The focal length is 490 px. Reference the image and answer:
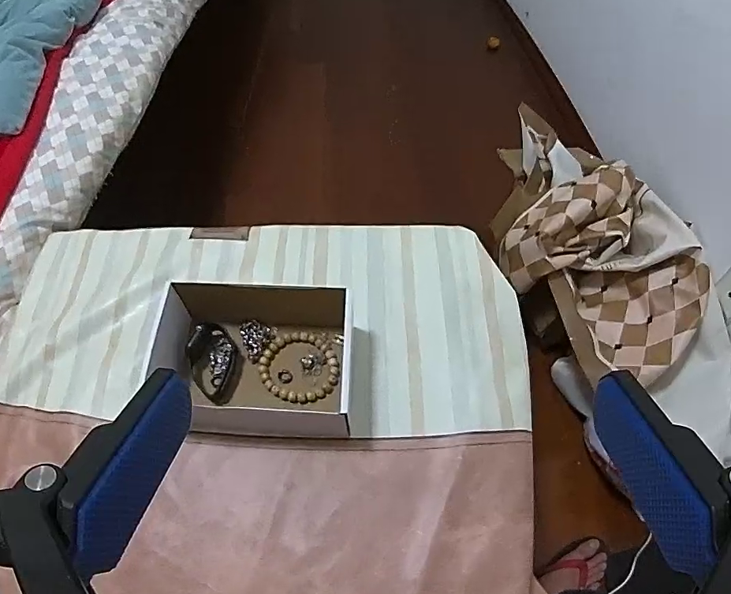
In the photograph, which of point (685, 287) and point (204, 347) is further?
point (685, 287)

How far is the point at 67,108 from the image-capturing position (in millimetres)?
663

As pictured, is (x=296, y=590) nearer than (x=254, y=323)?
Yes

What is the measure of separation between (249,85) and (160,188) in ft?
1.628

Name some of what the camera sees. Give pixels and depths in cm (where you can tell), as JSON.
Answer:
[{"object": "wooden bead bracelet", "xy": [277, 383]}, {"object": "small open cardboard box", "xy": [166, 330], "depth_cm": 42.9}, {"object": "cloth-covered table", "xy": [434, 299], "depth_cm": 49.8}, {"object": "red sandal", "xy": [576, 563], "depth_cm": 66.6}, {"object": "black bangle", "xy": [206, 390]}]

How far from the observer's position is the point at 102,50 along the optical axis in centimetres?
75.3

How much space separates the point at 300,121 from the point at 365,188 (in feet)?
1.100

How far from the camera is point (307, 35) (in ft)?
5.312

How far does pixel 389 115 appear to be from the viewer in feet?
4.409

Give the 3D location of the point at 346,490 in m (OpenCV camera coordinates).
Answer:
(-0.018, 0.169, 0.402)

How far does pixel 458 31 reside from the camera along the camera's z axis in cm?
163.6

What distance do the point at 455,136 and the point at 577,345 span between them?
2.609 ft

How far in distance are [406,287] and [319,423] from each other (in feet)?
0.601

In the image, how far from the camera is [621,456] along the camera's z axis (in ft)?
0.312

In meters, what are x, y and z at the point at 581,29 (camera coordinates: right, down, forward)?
(0.608, -0.739, 1.118)

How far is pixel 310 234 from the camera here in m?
0.550

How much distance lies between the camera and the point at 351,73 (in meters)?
1.471

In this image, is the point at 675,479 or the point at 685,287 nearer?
the point at 675,479
